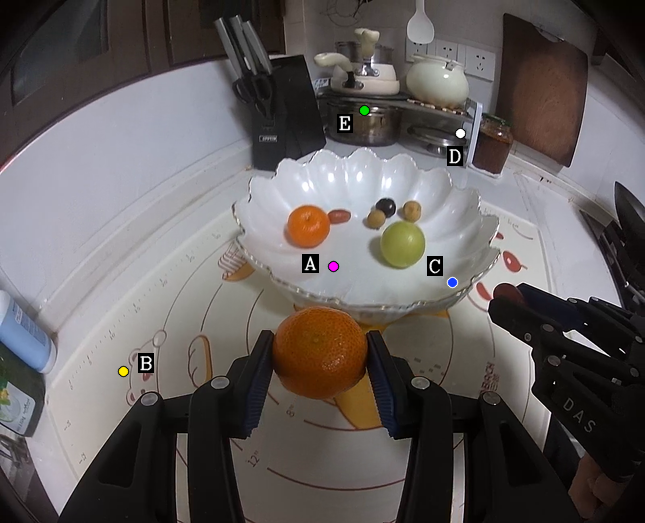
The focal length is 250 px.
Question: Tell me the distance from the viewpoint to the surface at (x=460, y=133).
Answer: Approximately 54.5 cm

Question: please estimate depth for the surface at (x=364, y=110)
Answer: Approximately 47.7 cm

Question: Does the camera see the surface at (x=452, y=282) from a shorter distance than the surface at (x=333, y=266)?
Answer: Yes

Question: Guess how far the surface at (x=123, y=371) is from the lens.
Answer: Approximately 18.4 cm

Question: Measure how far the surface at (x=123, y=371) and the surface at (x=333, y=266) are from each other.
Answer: Approximately 26.0 cm

